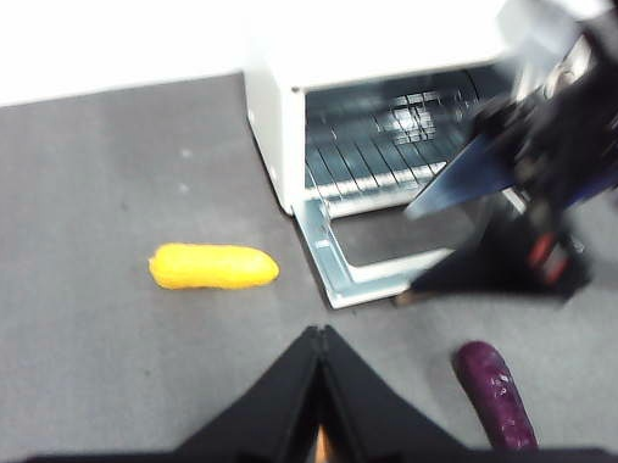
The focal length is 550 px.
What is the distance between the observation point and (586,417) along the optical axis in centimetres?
51.5

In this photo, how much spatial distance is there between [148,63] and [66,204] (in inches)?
11.36

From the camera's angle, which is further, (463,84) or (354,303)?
(463,84)

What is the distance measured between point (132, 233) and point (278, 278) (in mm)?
190

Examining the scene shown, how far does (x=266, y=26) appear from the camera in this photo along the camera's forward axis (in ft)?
1.970

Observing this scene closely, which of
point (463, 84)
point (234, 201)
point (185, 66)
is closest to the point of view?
point (234, 201)

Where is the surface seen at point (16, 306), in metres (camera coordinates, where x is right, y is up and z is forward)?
(-0.307, -0.079, 0.590)

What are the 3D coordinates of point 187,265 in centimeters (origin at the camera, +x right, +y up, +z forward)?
(-12.8, -3.5, 58.5)

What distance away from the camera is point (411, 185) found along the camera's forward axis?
0.685 metres

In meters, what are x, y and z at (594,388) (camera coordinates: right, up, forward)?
(0.277, -0.152, 0.536)

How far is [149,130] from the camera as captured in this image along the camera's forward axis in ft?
2.647

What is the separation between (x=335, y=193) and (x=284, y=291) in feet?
0.451

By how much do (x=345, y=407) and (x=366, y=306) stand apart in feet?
1.685

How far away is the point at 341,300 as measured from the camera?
0.553m

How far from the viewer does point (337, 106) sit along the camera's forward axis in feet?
2.449

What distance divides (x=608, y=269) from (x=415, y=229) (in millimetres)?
225

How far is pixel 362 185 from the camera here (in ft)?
2.197

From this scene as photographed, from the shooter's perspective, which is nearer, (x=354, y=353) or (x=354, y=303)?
(x=354, y=353)

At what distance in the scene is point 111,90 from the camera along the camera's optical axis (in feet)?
2.867

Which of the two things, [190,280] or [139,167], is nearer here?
[190,280]

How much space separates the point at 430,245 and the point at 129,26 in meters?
0.541

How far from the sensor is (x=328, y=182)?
67.4 centimetres

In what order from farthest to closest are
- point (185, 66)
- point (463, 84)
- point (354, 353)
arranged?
point (185, 66), point (463, 84), point (354, 353)
